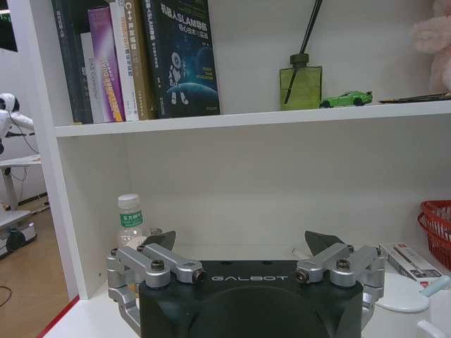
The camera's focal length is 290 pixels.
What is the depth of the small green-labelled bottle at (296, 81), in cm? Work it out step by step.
Real size ≈ 9.0 cm
Edge pixels: (280, 81), (321, 81)
Size in the image = 321 - 280 = 41 px
Depth = focal length × real size / size in the image = 290 × 9.0 / 41 = 63.7 cm
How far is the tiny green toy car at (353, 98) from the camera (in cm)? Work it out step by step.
Real size ≈ 7.5 cm
Edge pixels: (323, 100), (372, 97)
Size in the image = √((372 - 323)² + (100 - 97)²) = 49 px
Depth = focal length × real size / size in the image = 290 × 7.5 / 49 = 44.4 cm
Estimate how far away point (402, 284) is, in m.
0.398
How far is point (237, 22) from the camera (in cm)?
63.1
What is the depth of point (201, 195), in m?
0.742
